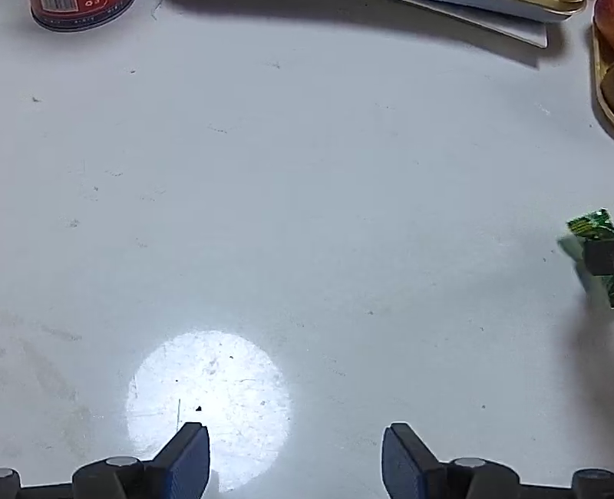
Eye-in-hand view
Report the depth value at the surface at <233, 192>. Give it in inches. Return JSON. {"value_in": 11.4}
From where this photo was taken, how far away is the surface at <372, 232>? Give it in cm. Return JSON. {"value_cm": 29.0}
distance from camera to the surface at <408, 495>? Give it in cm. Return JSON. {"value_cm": 10.9}
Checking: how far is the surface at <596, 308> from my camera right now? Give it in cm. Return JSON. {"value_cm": 29.0}
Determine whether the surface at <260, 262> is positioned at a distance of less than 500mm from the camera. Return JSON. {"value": true}
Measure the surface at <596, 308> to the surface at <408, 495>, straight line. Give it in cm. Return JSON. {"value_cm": 23.1}
